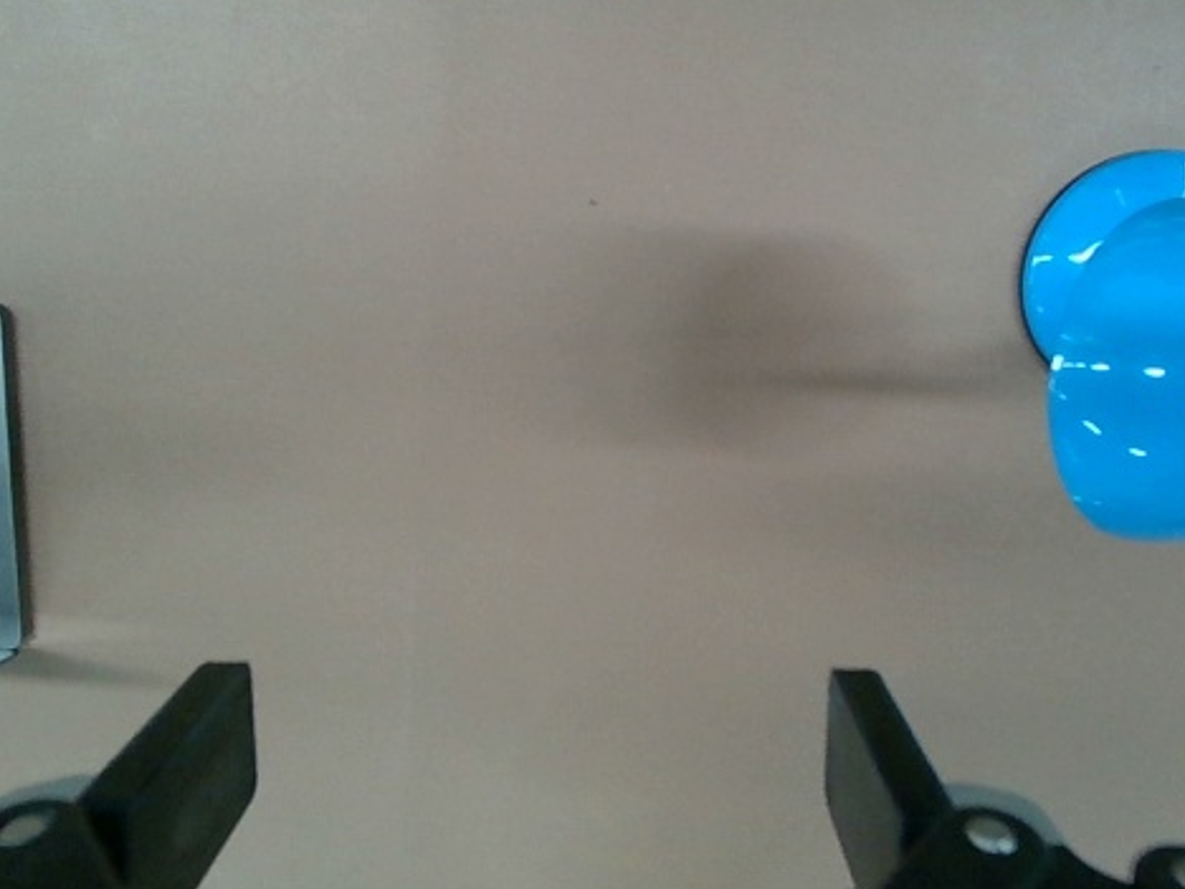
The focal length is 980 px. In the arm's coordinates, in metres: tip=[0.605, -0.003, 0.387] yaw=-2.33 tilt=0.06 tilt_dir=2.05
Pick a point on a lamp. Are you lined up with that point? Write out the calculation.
Lamp: at (1178, 368)
Spot straight below the gripper: (601, 319)
Gap right in the picture ~ 0.192 m
Gap up in the picture ~ 0.020 m, ignoring height (the point only appears below the landing spot because of the viewpoint)
Picture right, in the arm's axes = (cos(yaw), sin(yaw)) = (cos(-2.33), sin(-2.33)) = (-0.688, -0.725)
Picture up, in the arm's axes = (-sin(yaw), cos(yaw)) = (0.725, -0.688)
Move = gap right * picture right + gap up * picture up = 0.192 * (-0.688, -0.725) + 0.020 * (0.725, -0.688) = (-0.118, -0.153) m
New position = tip + move = (0.605, -0.003) + (-0.118, -0.153) = (0.487, -0.156) m
Length of the move = sqrt((-0.118)**2 + (-0.153)**2) = 0.193 m
Lined up (within 0.02 m)? 0.193 >= 0.02, so no
